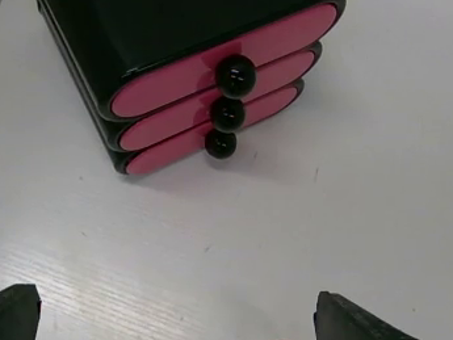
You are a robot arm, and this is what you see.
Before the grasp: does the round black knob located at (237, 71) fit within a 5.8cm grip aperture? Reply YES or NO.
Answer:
YES
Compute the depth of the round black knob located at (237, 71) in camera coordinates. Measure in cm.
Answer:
The depth is 35.8cm.
